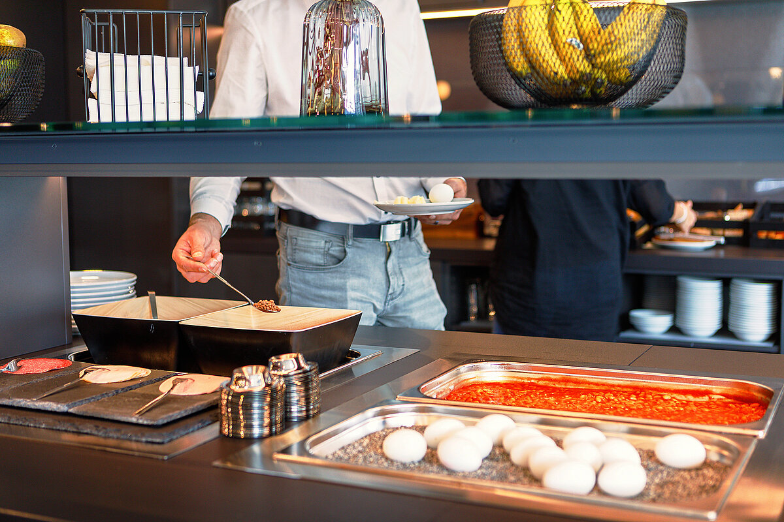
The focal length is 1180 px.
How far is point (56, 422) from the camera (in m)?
1.754
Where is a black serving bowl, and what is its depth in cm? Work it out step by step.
Pixel: (269, 337)
Endpoints: (184, 341), (355, 330)
Apparent span = √((355 - 184)² + (341 - 330)²) = 171 px
True span ≈ 28.4 cm
Depth = focal length · true span / apparent span = 1180 · 28.4 / 171 = 196.0 cm
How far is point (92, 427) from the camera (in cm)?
172.8
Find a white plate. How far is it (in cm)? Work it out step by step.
Pixel: (423, 207)
Endpoints: (374, 204), (473, 202)
Apparent span = √((473 - 374)² + (204 - 202)²) = 99 px
True span ≈ 18.2 cm
Depth = focal length · true span / apparent span = 1180 · 18.2 / 99 = 216.9 cm
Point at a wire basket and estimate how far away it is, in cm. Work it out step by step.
Pixel: (145, 66)
Endpoints: (82, 56), (214, 74)
Apparent span = √((214 - 82)² + (74 - 56)²) = 133 px
True span ≈ 21.1 cm
Depth = focal length · true span / apparent span = 1180 · 21.1 / 133 = 187.2 cm
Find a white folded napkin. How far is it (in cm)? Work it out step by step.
Pixel: (140, 114)
Endpoints: (87, 111), (196, 113)
Apparent span = √((196 - 87)² + (113 - 111)²) = 109 px
True span ≈ 17.0 cm
Depth = focal length · true span / apparent span = 1180 · 17.0 / 109 = 184.0 cm
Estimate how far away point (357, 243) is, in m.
2.702
